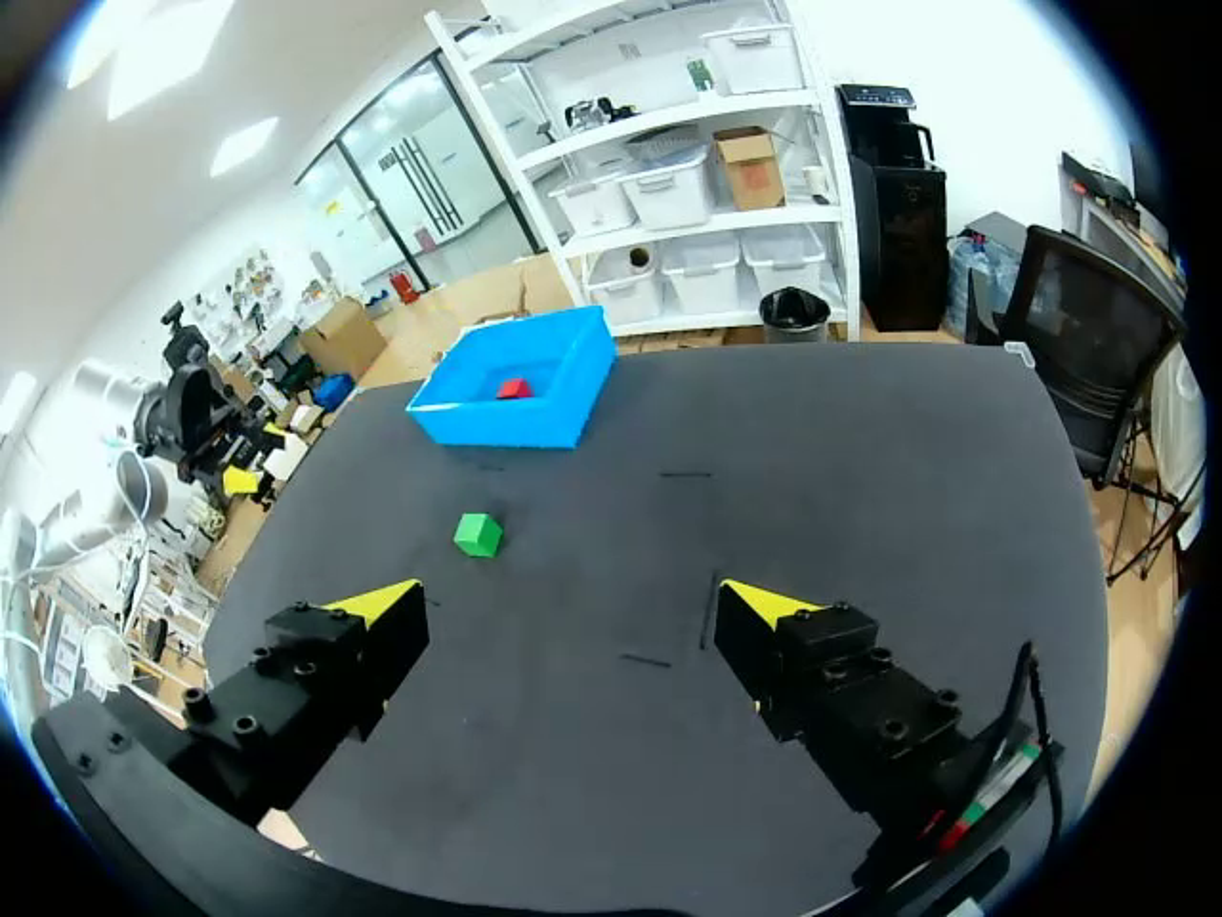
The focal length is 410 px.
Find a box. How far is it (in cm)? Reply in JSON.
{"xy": [556, 419], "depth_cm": 38.7}
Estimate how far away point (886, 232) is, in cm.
100.7
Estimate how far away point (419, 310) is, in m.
3.531
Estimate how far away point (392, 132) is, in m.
2.599
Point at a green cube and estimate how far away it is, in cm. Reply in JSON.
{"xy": [480, 537], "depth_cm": 34.7}
